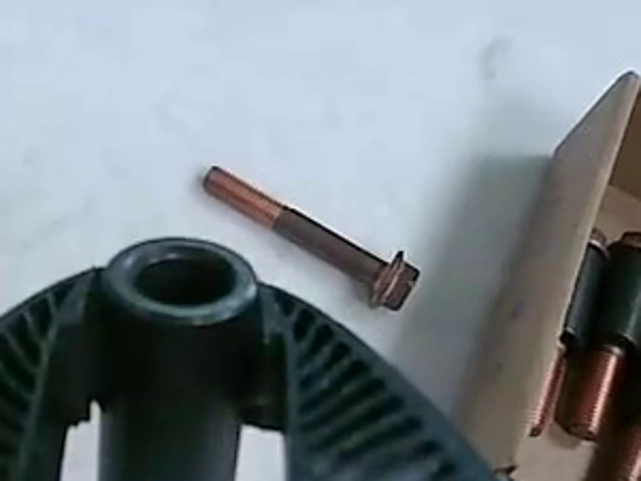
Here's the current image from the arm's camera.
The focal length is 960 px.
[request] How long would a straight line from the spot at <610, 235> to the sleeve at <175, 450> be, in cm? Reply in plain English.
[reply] The direct distance between the spot at <610, 235> and the sleeve at <175, 450> works out to 25.6 centimeters.
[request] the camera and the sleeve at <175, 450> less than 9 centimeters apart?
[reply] no
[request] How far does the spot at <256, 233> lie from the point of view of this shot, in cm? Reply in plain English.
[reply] Measured from the camera, the spot at <256, 233> is 31.4 centimeters away.
